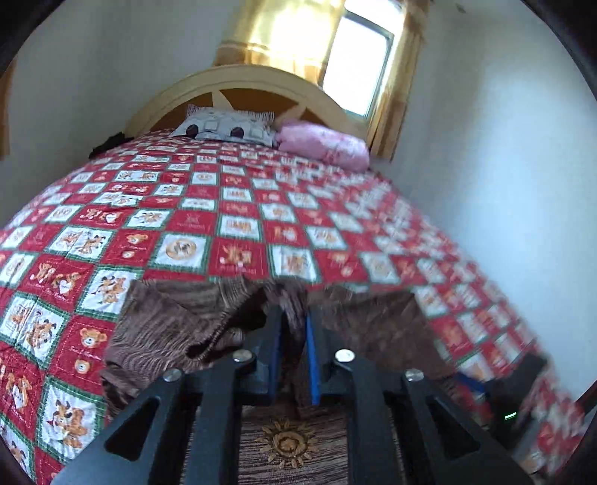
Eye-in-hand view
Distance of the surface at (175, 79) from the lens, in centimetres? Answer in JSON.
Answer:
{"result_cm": 107.3}
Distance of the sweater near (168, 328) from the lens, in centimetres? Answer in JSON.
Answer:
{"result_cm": 20.8}
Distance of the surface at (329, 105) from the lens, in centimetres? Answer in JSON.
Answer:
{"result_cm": 137.1}
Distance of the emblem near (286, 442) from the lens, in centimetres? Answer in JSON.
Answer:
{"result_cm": 15.4}
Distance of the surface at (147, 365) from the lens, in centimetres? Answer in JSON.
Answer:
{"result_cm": 16.3}
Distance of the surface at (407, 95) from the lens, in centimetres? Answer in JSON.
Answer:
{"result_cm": 133.2}
